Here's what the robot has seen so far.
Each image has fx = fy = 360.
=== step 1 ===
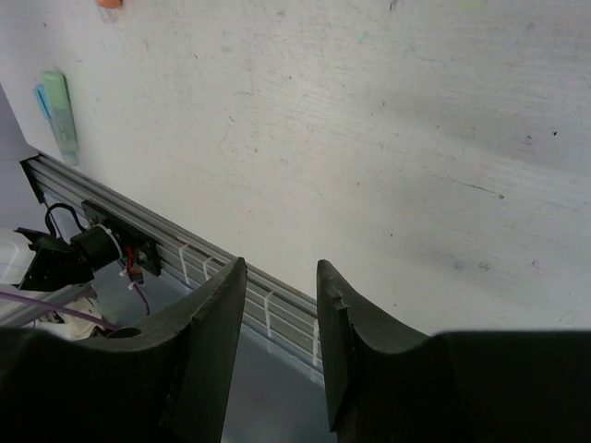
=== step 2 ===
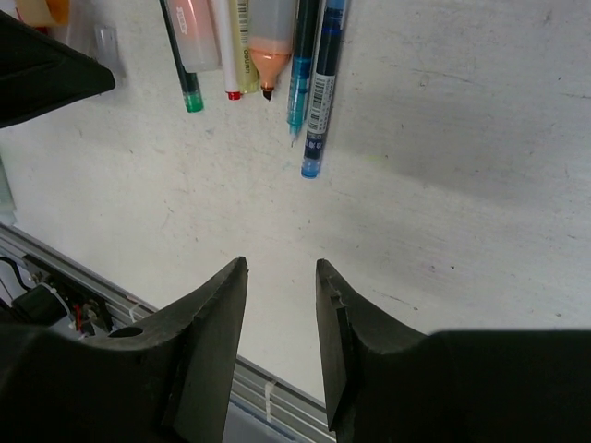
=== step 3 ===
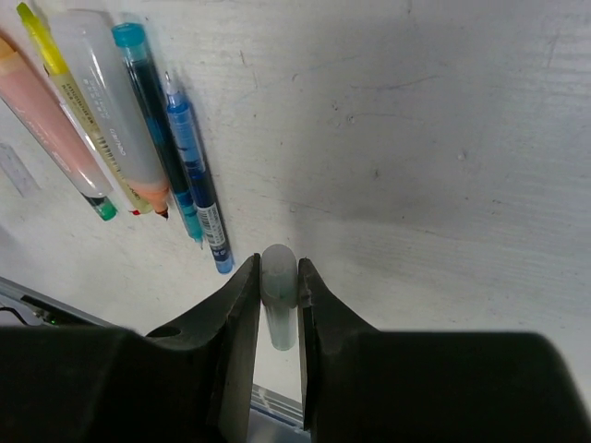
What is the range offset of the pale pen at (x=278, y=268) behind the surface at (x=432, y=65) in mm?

32 millimeters.

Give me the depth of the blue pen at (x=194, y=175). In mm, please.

164 millimeters.

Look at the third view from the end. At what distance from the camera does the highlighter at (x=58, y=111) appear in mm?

473 millimeters.

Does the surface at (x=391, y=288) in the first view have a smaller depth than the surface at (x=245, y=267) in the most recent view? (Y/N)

N.

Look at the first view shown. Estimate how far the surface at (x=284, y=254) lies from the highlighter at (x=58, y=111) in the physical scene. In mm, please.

375 millimeters.

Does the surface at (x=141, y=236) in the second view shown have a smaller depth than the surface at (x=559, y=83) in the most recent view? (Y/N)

N.

